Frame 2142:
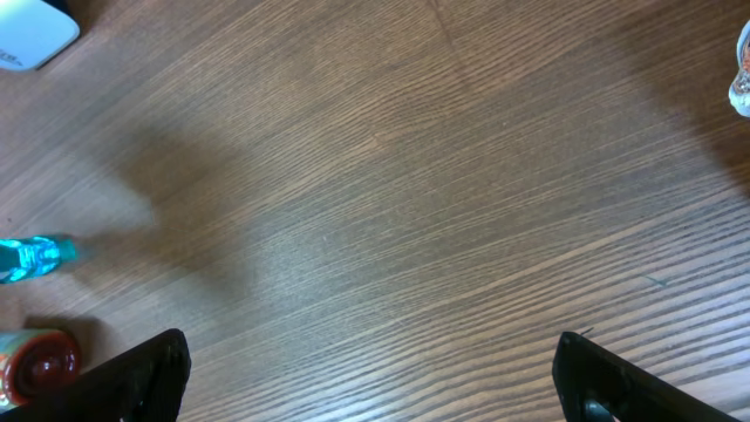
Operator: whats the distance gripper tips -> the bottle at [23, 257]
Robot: 391 mm
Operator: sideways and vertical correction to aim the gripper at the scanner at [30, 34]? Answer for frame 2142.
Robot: Left 294 mm, then up 74 mm
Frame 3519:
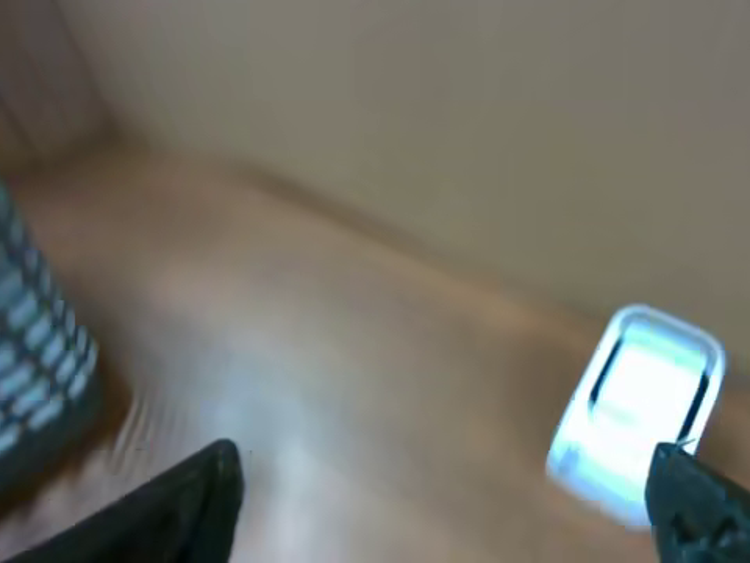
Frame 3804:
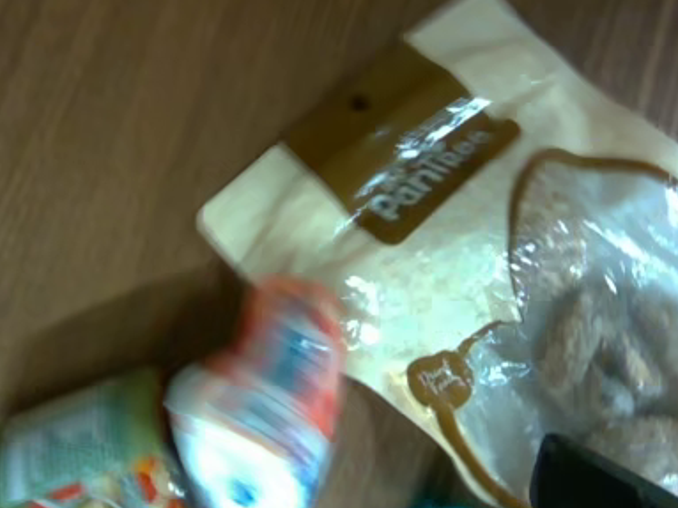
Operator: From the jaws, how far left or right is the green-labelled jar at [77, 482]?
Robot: Left 50 mm
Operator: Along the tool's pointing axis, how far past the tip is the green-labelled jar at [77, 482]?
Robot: 47 mm
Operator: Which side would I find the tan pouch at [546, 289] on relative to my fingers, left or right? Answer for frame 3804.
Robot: Right
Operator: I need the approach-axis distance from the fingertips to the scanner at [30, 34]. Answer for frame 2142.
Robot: 282 mm
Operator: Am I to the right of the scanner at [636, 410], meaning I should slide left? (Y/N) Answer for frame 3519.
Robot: N
